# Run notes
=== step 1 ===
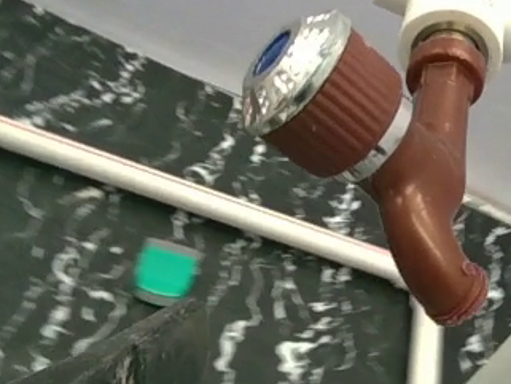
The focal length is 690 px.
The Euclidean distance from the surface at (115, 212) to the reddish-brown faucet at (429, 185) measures 0.48 meters.
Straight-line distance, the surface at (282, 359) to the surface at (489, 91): 0.37 meters.
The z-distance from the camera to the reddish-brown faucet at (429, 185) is 0.18 meters.
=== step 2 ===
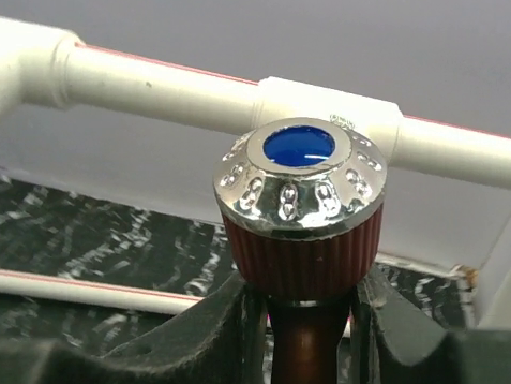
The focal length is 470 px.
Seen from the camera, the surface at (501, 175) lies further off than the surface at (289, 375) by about 0.09 meters.
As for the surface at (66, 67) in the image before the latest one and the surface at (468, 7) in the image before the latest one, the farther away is the surface at (66, 67) in the image before the latest one.
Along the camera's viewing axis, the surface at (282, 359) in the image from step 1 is 0.57 meters out.
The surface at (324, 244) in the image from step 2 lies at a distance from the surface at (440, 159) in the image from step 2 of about 0.13 meters.
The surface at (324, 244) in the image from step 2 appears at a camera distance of 0.09 meters.
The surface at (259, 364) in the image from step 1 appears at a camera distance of 0.57 meters.
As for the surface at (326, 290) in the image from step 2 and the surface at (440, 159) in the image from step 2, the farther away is the surface at (440, 159) in the image from step 2.
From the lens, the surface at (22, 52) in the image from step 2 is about 0.20 meters away.
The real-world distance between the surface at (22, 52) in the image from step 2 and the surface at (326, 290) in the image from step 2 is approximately 0.16 meters.
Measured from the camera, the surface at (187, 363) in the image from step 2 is 0.06 meters away.
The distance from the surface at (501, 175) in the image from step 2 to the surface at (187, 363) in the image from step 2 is 0.19 meters.
